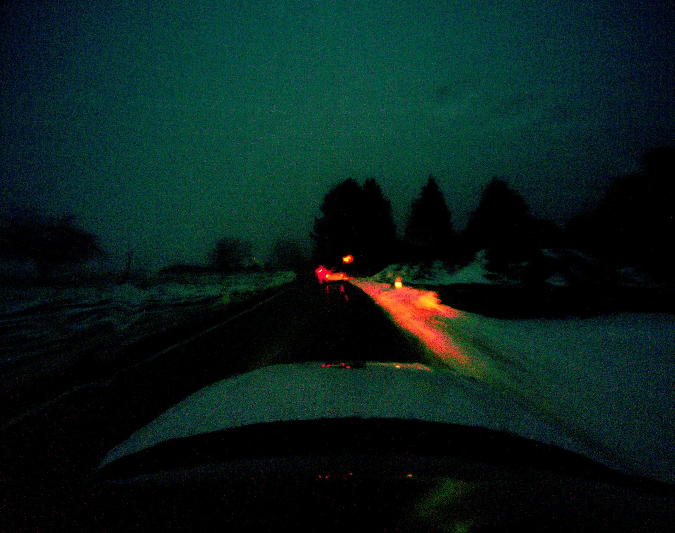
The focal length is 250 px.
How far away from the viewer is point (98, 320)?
7.53m

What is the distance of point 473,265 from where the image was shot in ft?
42.5

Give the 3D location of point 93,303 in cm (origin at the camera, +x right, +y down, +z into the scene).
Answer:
(-1041, 161, 1057)

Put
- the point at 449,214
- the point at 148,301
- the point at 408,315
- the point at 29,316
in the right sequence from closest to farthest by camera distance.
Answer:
the point at 408,315 → the point at 29,316 → the point at 148,301 → the point at 449,214

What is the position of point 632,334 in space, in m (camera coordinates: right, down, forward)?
(7.17, 1.69, 6.24)

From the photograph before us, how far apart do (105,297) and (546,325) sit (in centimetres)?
1794

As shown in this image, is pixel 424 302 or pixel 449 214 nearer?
pixel 424 302

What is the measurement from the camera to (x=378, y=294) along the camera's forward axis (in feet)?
36.2

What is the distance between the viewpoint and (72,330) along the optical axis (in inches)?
241

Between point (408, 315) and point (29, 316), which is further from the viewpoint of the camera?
point (29, 316)

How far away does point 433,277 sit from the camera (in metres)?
20.6

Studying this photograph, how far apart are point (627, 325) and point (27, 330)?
1594cm

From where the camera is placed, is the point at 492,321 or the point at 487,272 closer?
the point at 492,321

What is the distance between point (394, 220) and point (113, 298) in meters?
13.5

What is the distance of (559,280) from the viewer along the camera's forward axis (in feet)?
35.9

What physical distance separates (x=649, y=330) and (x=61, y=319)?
17072 millimetres

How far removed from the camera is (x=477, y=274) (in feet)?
39.4

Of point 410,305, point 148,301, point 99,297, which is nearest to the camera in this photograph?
point 410,305

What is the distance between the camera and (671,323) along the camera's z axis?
7.29 metres

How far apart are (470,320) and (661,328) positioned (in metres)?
5.01

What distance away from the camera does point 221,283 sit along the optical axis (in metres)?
9.64

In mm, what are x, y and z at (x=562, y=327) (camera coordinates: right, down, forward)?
(5878, 1650, 6754)

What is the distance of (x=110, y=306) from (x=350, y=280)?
1619 centimetres
